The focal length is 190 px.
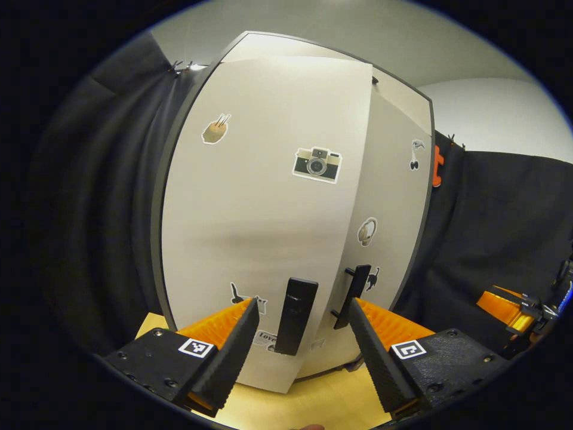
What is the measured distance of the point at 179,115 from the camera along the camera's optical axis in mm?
200

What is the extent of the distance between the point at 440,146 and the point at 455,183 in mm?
335

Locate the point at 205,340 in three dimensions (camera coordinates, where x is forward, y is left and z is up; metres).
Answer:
(0.075, 0.047, -0.076)

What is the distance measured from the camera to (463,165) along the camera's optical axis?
2.891 feet

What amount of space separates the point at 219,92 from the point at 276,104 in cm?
8.7

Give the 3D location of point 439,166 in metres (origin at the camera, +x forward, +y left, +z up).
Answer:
(0.940, -1.008, 0.378)

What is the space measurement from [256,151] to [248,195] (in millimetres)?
56

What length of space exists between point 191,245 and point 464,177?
1527 millimetres

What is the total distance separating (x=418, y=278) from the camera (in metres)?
0.89

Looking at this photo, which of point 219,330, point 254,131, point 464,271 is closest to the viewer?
point 219,330

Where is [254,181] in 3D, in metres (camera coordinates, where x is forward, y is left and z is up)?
(0.203, 0.035, 0.041)

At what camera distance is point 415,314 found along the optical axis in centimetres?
84.9

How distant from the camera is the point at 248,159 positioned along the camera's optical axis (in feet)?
0.66

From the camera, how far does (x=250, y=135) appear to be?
19.9 cm

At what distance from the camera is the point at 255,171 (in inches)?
7.96

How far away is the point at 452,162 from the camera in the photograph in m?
0.91

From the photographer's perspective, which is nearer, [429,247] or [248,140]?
[248,140]

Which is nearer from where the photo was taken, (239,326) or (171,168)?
(239,326)

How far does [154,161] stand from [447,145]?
178.7cm

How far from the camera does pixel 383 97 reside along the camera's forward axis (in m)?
0.29

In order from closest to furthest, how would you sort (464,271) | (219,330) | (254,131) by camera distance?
(219,330), (254,131), (464,271)

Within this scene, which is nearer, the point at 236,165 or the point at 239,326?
the point at 239,326

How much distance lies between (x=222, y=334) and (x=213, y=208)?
0.510 ft
